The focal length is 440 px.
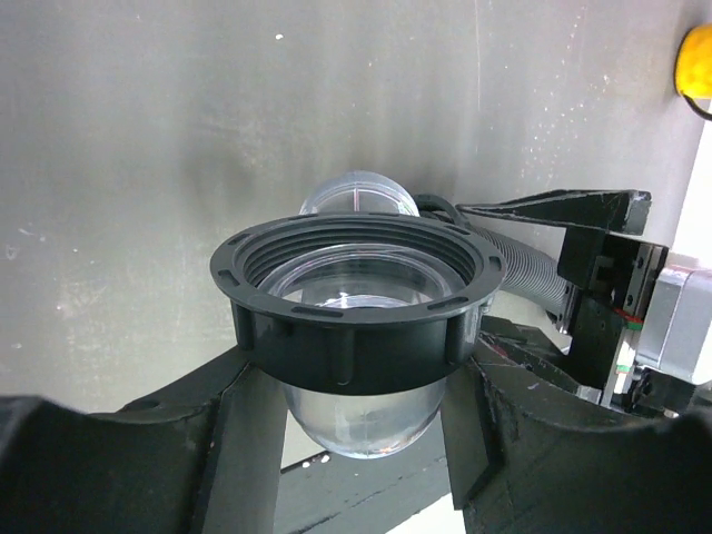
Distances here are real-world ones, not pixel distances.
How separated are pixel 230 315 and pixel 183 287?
3.4 cm

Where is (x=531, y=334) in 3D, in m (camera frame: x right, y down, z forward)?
(0.114, 0.045, 0.291)

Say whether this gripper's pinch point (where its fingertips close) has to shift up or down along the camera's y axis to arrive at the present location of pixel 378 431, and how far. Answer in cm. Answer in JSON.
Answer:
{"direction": "down", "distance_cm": 2.1}

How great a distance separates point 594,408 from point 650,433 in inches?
1.35

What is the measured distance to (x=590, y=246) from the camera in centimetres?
26.2

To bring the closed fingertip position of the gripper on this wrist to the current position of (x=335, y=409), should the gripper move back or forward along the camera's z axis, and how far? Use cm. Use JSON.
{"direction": "back", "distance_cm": 4.6}

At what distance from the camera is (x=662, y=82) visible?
1.721 ft

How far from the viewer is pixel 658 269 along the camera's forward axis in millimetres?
216

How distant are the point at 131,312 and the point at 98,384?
42 mm

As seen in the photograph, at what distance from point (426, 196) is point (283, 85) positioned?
0.402 feet

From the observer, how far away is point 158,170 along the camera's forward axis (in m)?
0.215

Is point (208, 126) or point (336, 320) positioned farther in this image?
point (208, 126)

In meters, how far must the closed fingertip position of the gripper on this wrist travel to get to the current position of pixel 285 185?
0.137

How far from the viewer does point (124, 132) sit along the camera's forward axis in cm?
20.2

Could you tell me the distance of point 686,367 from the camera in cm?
18.0

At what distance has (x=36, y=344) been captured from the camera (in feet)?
0.664

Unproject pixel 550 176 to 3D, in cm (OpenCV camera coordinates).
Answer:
(18.7, -9.1, 42.9)

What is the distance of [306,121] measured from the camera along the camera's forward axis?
256 millimetres

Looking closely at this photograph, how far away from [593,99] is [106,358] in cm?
48.2

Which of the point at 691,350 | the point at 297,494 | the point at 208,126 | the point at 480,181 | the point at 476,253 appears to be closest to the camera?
the point at 476,253

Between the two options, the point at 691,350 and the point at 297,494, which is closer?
the point at 691,350

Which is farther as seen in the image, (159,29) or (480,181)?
(480,181)

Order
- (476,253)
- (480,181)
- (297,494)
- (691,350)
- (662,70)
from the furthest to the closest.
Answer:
(662,70) > (480,181) > (297,494) > (691,350) > (476,253)

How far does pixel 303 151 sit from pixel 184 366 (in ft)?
0.473

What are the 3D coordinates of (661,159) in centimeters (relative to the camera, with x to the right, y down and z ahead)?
(40.6, -14.7, 58.2)

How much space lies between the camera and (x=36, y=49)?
17.6cm

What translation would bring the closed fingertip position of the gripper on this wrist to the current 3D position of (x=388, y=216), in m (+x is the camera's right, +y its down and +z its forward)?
(0.008, -0.037, 0.001)
